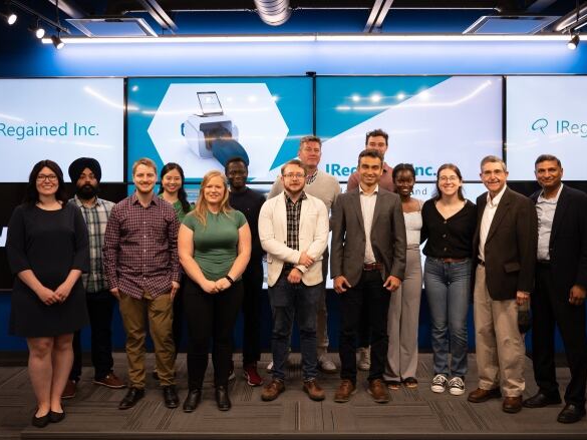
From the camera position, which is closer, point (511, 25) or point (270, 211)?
point (270, 211)

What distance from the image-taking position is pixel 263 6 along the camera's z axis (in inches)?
165

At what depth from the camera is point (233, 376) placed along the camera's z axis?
14.2 ft

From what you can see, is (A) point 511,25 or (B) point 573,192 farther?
(A) point 511,25

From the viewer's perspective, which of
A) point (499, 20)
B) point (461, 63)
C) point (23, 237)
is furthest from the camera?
point (461, 63)

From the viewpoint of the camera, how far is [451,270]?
382cm

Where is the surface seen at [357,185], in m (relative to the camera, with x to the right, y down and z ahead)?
(0.51, -0.27, 4.27)

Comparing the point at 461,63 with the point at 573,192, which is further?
the point at 461,63

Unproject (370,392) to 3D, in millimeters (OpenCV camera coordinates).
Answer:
(556, 1240, 3834)

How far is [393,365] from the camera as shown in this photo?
397cm

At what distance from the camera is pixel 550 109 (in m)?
4.93

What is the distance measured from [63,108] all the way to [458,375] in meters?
4.16

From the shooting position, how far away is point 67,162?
505 cm

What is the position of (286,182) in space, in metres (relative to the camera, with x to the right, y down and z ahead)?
(-0.05, -0.26, 3.70)

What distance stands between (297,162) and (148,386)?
2.09 metres

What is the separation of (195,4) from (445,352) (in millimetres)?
3584

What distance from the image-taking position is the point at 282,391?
396 centimetres

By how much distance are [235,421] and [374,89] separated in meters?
3.16

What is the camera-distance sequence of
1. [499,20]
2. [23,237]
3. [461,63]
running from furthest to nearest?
[461,63] → [499,20] → [23,237]

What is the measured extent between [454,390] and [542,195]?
154 centimetres

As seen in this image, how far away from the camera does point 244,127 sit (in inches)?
197

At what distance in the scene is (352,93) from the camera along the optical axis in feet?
16.4

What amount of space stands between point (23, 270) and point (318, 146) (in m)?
2.22
